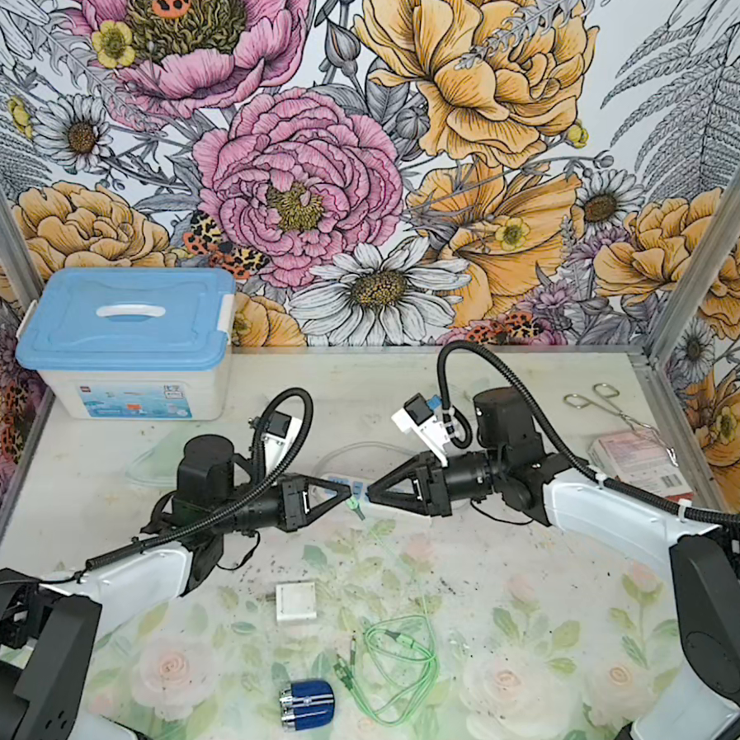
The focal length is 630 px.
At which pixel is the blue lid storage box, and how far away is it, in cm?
(109, 365), 99.1 cm
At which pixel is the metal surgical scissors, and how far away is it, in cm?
(602, 392), 117.5 cm
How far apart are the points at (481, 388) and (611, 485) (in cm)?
58.1
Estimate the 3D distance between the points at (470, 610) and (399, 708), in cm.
17.1
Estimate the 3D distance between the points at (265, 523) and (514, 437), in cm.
31.5
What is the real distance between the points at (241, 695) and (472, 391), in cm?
66.2
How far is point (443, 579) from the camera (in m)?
0.937
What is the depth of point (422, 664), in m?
0.856
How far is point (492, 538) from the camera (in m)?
0.981
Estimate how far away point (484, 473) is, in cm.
76.6
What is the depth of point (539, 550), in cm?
96.9
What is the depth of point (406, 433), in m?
0.785
